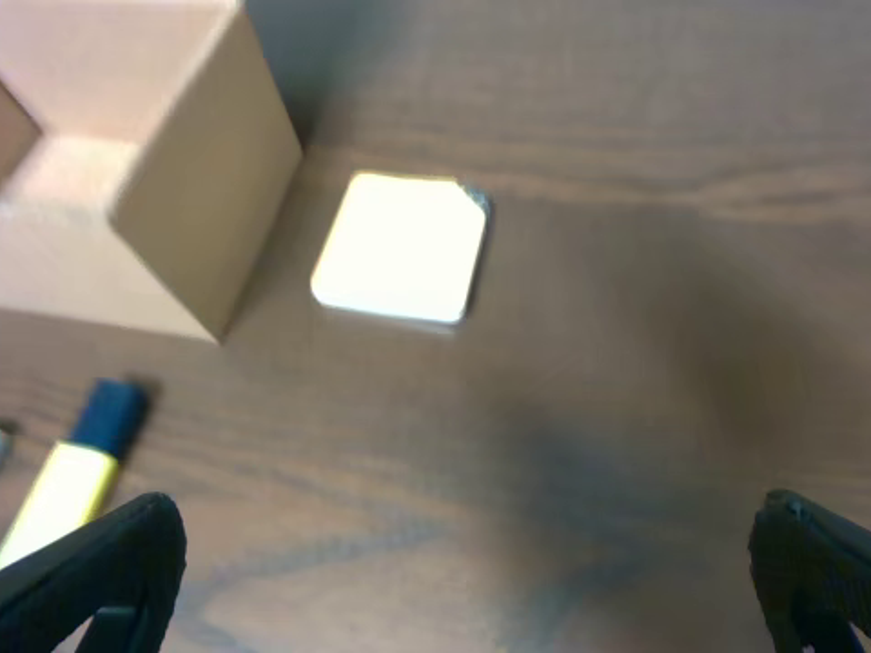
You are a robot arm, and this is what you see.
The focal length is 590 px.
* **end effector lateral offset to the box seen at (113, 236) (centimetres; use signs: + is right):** -13.2
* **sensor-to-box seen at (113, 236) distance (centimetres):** 22.0
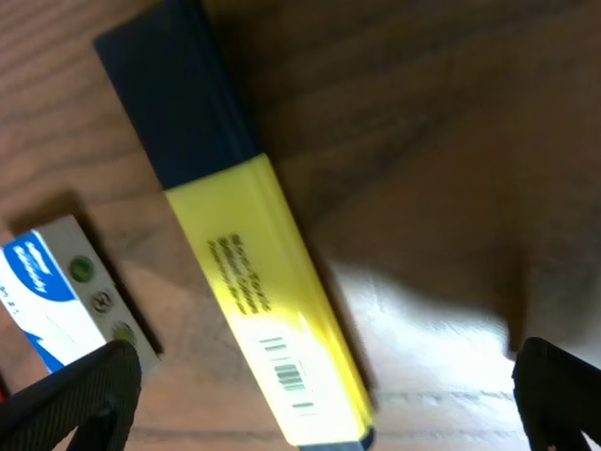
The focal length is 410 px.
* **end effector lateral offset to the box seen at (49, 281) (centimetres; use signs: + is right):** -7.2
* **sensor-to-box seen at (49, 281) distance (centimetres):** 10.6
